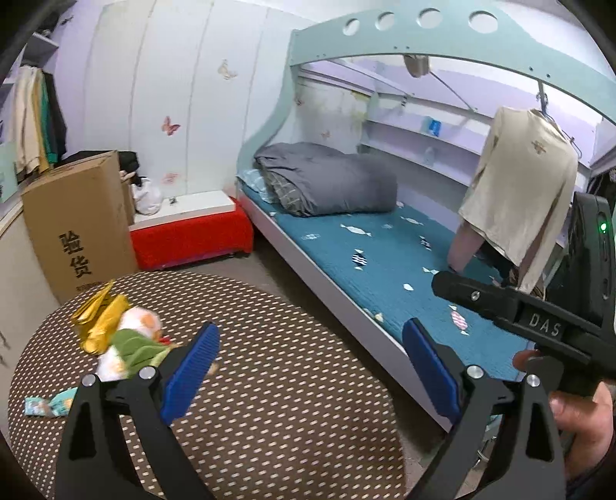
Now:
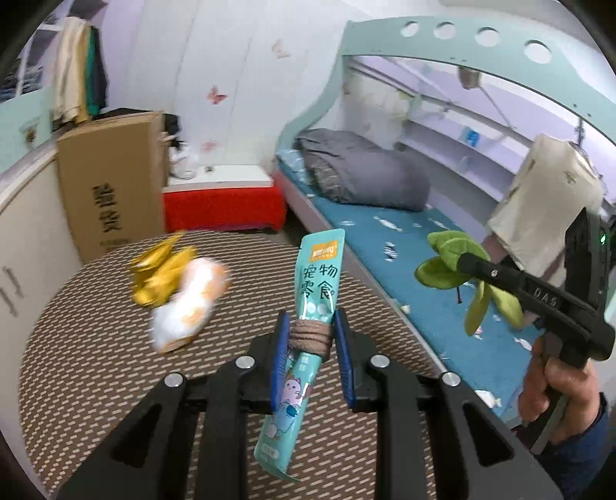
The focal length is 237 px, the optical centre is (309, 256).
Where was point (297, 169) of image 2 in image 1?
[258, 188]
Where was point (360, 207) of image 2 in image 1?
[325, 217]
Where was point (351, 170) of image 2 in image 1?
[310, 182]
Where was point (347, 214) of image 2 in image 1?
[312, 227]
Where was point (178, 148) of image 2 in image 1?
[139, 185]
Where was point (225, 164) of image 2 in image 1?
[188, 193]
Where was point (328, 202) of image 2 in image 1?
[292, 217]
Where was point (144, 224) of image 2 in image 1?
[113, 265]
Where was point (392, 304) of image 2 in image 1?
[365, 314]
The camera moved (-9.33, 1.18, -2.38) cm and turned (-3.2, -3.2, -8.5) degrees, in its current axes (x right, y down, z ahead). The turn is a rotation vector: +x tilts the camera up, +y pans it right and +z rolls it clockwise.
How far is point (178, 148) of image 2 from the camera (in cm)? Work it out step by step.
In image 1: (139, 185)
Lens distortion: too large to triangulate
Depth: about 111.8 cm
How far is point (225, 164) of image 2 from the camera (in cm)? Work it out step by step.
In image 1: (188, 193)
Lens distortion: too large to triangulate
Depth: about 148.9 cm
